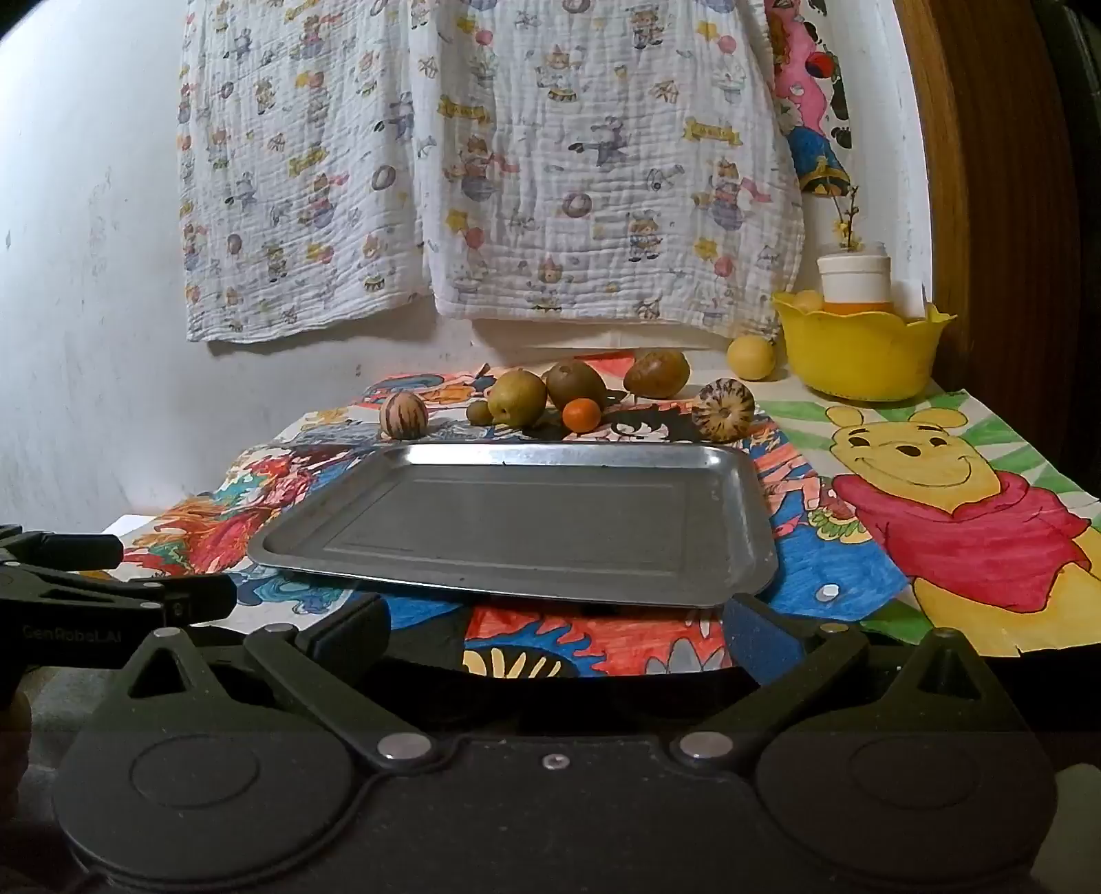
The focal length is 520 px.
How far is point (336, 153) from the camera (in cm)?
58.5
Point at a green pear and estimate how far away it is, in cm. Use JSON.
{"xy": [517, 397], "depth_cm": 47.0}
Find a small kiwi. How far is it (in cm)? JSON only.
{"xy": [479, 411], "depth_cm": 50.7}
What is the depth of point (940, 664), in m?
0.068
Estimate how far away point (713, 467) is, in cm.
36.0
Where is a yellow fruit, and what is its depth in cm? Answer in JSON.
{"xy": [751, 356], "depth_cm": 56.4}
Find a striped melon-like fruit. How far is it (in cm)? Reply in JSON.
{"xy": [403, 415], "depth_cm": 48.2}
